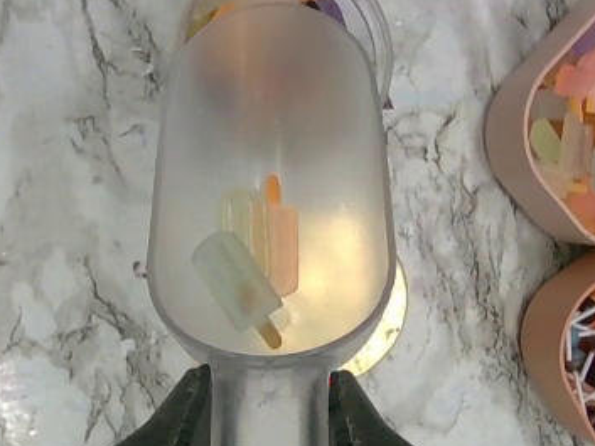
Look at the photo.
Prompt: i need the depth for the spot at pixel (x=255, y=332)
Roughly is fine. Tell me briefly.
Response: It's about 0.14 m away.

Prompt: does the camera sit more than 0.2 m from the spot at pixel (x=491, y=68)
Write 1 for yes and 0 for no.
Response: 1

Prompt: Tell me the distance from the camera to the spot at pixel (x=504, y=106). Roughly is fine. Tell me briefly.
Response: Close to 0.32 m.

